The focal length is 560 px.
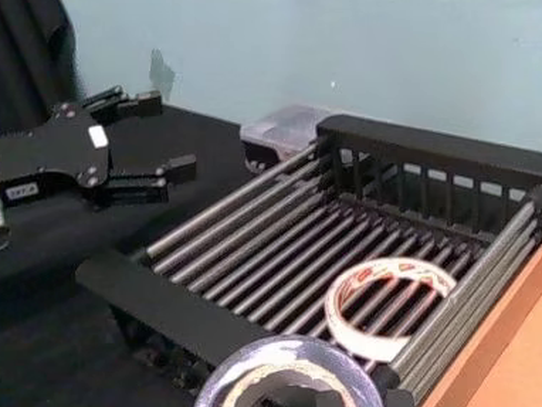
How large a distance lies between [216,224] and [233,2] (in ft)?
1.156

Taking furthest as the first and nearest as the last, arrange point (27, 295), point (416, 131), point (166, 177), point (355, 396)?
point (27, 295), point (416, 131), point (166, 177), point (355, 396)

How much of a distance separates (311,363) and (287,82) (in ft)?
1.702

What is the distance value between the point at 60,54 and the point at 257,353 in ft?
3.317

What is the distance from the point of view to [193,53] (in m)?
0.772

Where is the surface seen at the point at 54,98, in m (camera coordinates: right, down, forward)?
(-0.371, -0.180, 1.036)

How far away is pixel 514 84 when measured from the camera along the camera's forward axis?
0.450 m

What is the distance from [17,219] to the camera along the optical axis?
2.087ft

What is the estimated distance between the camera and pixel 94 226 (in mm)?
589

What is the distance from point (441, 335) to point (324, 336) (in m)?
0.111

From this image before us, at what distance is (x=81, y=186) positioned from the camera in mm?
385

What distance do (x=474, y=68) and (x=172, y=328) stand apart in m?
0.342

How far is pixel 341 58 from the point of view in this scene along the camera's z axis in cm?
58.3

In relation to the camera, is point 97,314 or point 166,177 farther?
point 97,314

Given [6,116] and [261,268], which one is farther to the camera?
[6,116]

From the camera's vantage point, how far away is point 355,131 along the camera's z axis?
46.1cm

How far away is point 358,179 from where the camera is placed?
0.483 meters

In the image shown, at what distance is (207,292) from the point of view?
0.428 metres

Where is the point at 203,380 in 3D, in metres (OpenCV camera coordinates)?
(-0.042, 0.113, 0.357)

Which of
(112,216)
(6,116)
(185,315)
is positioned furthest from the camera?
(6,116)

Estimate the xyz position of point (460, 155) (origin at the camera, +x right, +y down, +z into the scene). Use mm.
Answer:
(138, -35, 397)

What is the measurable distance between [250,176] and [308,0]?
0.192 metres

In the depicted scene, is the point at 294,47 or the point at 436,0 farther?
the point at 294,47
